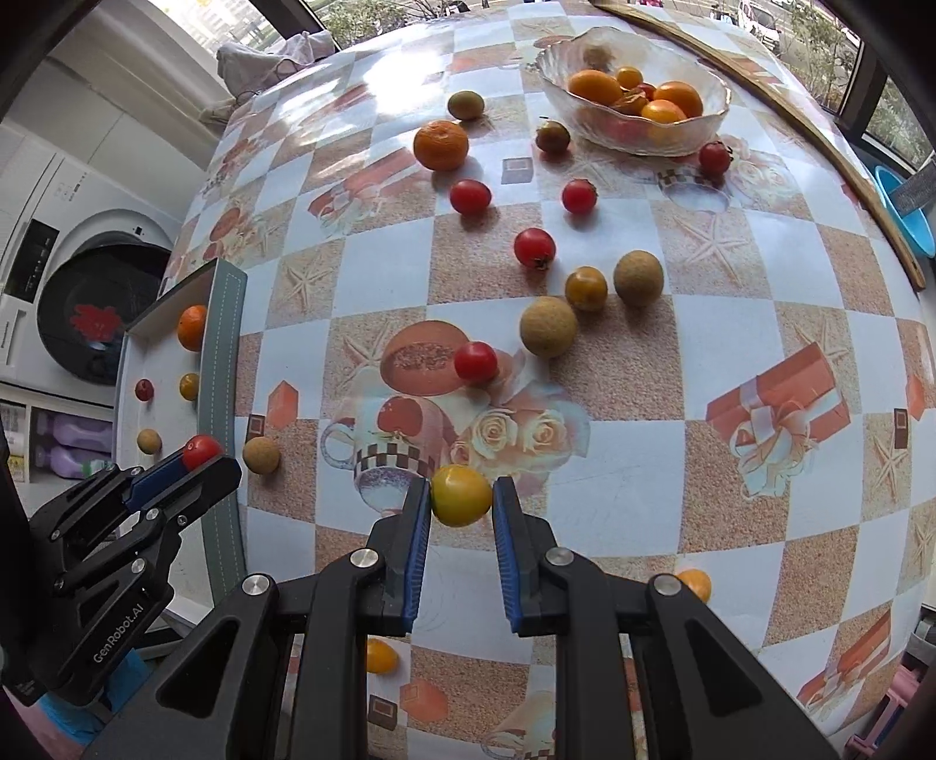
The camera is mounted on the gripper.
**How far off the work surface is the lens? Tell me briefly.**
The camera is 6.6 inches above the work surface.

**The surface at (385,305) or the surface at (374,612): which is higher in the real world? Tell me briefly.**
The one that's higher is the surface at (374,612).

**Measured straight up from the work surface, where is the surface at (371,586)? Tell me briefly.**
Measured up from the work surface, the surface at (371,586) is at 4.1 inches.

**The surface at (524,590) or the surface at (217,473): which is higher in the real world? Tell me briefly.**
The one that's higher is the surface at (524,590).

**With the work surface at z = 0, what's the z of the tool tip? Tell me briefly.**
The fingertips are 1.6 inches off the work surface.

